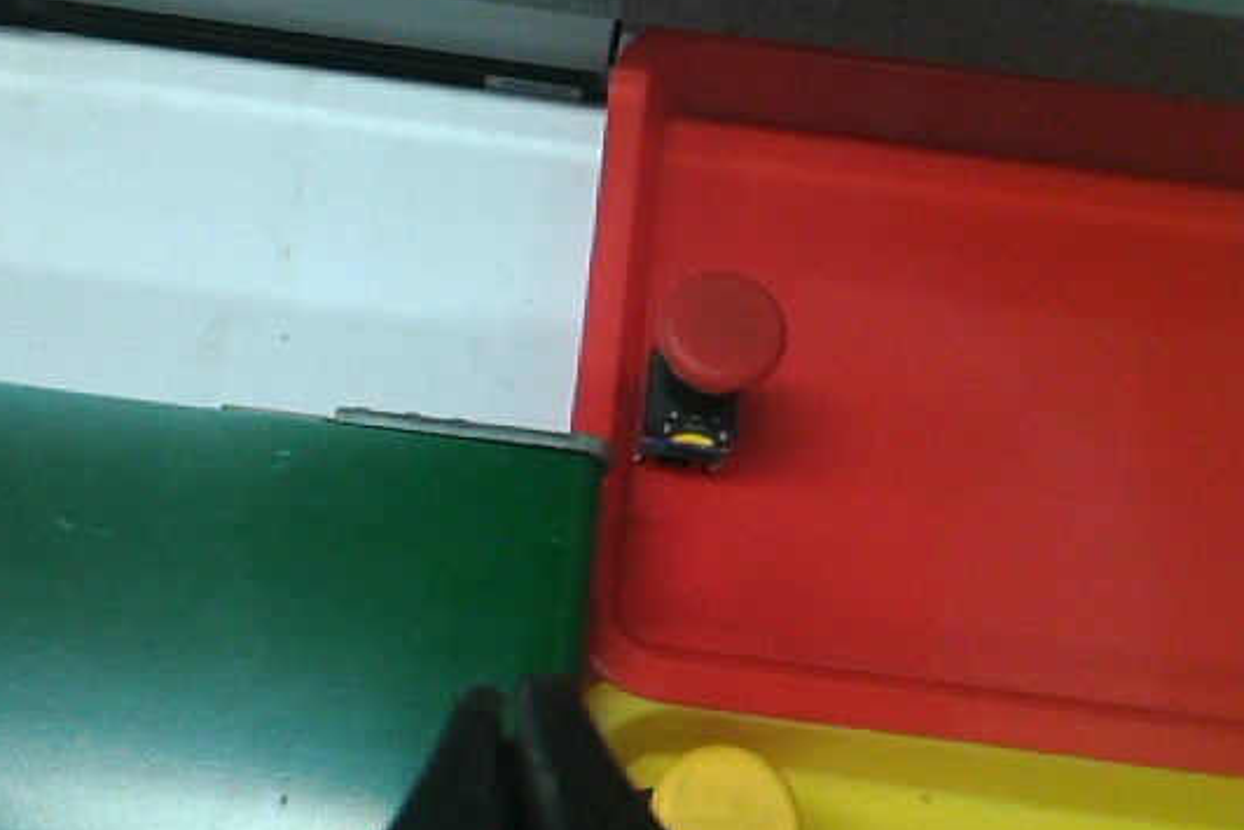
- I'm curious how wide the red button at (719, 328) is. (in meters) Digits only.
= 0.036
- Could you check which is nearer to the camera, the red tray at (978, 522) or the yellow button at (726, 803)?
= yellow button
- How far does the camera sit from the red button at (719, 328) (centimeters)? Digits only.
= 33.0
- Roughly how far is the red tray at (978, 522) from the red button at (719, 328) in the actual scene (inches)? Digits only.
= 5.1
